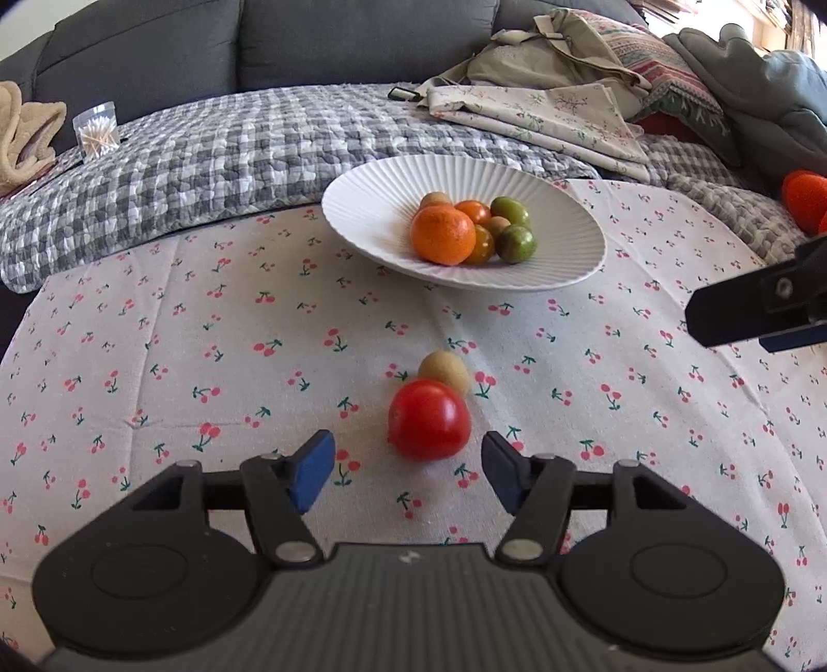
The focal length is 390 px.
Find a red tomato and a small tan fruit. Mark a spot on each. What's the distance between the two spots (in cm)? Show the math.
Red tomato: at (429, 418), depth ≈ 16.2 cm
Small tan fruit: at (446, 367), depth ≈ 19.1 cm
Gap across the image ≈ 2.3 cm
Depth gap = 19.1 − 16.2 = 2.9 cm
Total distance = √(gap across the image² + depth gap²) = √(2.3² + 2.9²) = 3.7 cm
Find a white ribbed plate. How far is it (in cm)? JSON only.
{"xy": [368, 203], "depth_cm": 29.1}
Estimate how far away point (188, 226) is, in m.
0.313
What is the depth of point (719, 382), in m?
0.210
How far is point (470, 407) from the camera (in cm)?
19.9
